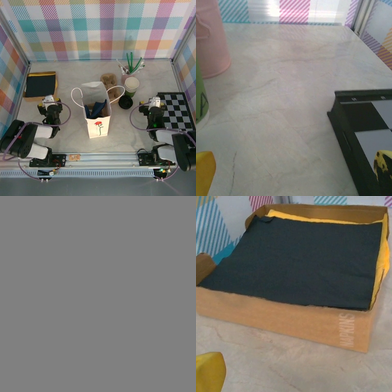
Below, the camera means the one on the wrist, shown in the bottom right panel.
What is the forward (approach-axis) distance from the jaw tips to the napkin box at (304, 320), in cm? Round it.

8

